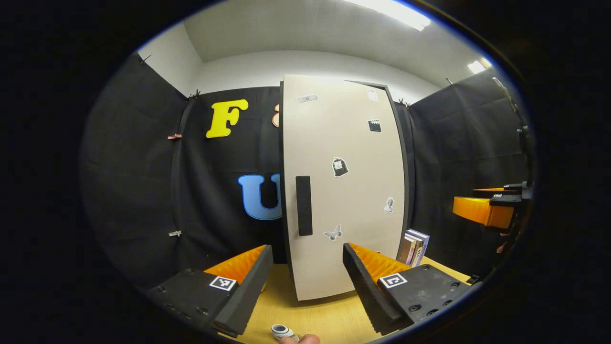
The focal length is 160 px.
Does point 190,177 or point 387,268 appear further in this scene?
point 190,177

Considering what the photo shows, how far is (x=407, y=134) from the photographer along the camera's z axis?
1105mm

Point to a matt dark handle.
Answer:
(303, 205)

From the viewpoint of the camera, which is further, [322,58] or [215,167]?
[322,58]

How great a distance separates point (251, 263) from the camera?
109 mm

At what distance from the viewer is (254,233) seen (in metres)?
0.83

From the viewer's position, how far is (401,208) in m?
0.41

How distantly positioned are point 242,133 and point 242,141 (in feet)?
0.22

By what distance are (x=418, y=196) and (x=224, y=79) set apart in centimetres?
205.1

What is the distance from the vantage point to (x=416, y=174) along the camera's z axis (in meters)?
1.08

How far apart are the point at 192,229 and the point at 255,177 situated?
2.023ft

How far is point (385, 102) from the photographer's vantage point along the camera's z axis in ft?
1.41

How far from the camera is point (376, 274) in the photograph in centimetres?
8.1

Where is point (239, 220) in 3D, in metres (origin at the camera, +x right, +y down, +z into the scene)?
(-0.389, 0.323, 0.828)

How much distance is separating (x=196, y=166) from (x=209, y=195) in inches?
9.13

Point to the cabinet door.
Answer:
[348, 191]

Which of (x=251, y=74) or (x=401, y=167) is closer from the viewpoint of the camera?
(x=401, y=167)

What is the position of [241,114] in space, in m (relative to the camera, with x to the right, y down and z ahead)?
(-0.421, -0.452, 0.910)

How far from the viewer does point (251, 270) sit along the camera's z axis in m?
0.10
